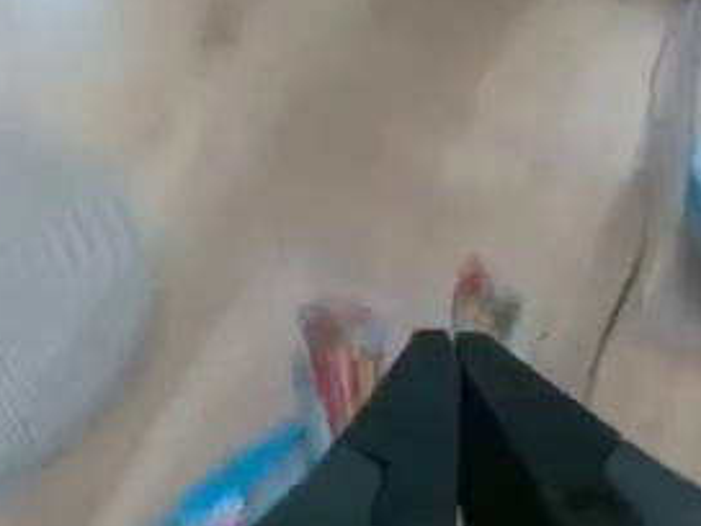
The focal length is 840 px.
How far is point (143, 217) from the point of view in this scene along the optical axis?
408 millimetres

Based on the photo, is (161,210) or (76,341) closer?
(76,341)

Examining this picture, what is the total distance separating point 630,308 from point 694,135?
0.128 meters

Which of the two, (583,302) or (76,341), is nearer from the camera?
(76,341)

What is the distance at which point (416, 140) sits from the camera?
450 millimetres

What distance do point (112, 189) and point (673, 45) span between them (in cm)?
34.2

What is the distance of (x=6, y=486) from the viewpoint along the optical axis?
33.6cm

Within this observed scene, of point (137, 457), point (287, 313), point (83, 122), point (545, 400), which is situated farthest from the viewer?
point (83, 122)

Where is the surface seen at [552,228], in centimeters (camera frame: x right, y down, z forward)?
(10.3, -1.8, 42.3)

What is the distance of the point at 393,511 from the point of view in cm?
6.2

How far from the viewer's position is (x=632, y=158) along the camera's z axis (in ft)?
1.481

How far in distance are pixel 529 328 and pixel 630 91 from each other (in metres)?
0.178

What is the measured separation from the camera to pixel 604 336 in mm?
389

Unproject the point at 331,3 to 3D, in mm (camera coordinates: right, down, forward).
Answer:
(-12, -158, 507)

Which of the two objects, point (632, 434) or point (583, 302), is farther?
point (583, 302)

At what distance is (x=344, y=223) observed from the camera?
1.367 feet

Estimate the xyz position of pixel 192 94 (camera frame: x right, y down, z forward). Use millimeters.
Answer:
(-87, -93, 459)

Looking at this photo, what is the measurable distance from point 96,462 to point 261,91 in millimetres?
220

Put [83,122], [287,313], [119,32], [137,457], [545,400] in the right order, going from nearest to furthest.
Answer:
[545,400], [137,457], [287,313], [83,122], [119,32]

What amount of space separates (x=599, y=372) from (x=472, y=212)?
10.2cm

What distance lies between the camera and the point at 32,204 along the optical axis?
0.406 metres

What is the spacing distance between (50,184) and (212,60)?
12.0cm

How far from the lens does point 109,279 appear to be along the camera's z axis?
1.267 ft
